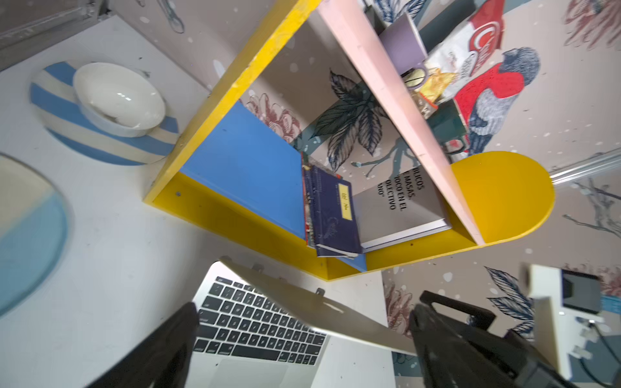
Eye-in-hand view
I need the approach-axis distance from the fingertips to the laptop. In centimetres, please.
16.6cm

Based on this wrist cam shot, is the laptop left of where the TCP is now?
Yes

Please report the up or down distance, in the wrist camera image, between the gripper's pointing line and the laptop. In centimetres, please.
26.4cm down

